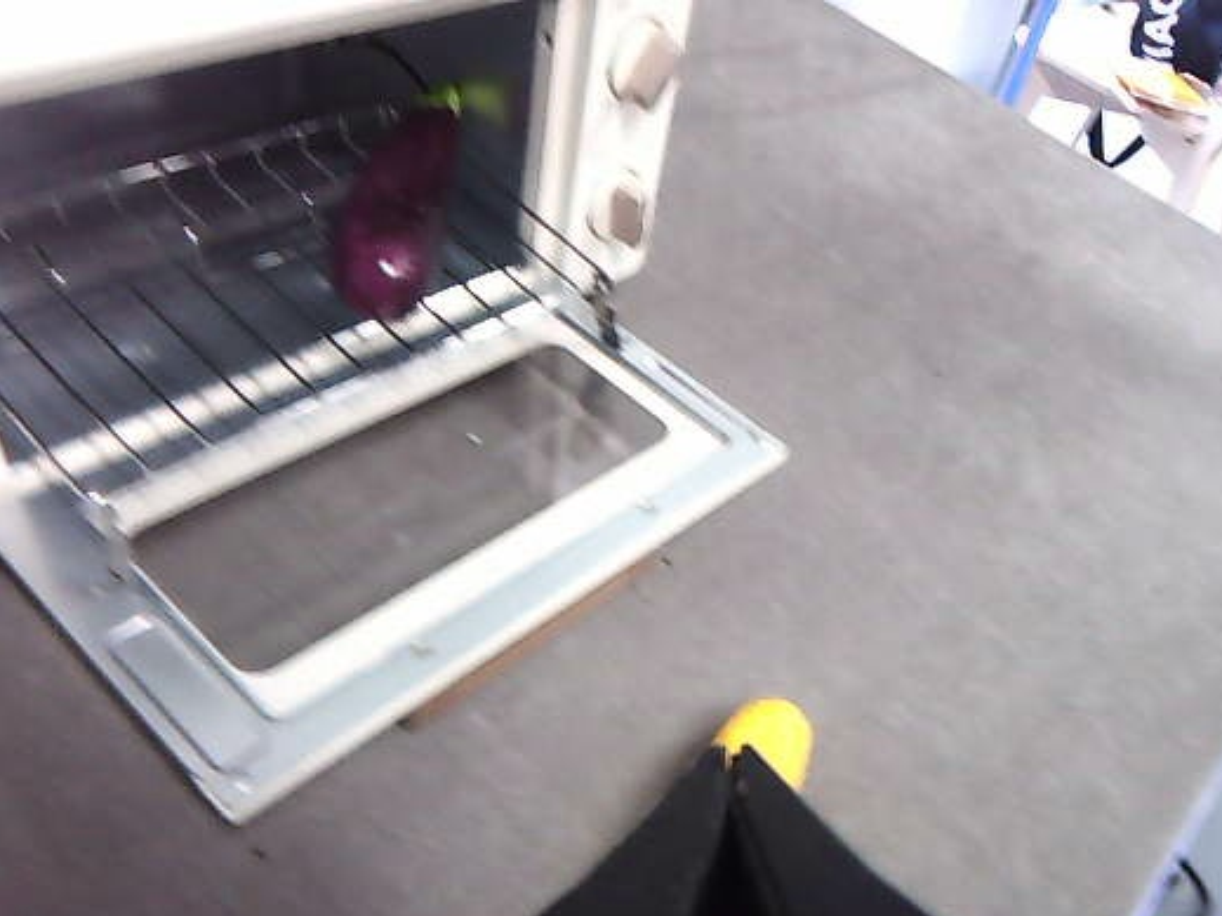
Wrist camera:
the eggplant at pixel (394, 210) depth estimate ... 18 inches
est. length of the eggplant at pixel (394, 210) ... 4 inches
